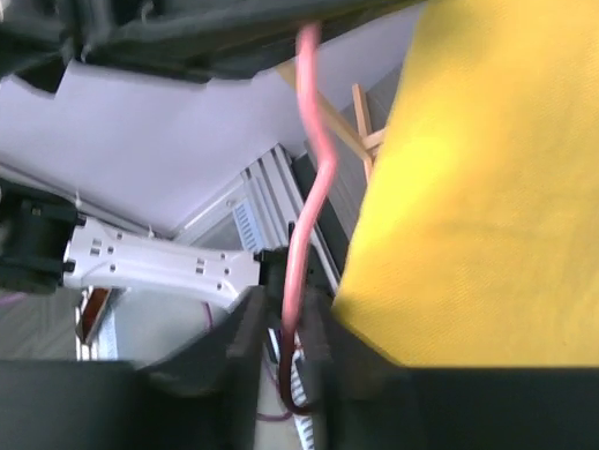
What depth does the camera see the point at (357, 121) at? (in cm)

69.5 centimetres

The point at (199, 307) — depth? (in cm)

76.0 centimetres

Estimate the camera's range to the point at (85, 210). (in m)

0.734 metres

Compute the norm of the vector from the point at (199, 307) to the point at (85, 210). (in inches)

9.6 inches

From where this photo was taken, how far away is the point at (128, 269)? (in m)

0.438 metres

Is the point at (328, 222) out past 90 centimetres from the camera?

No

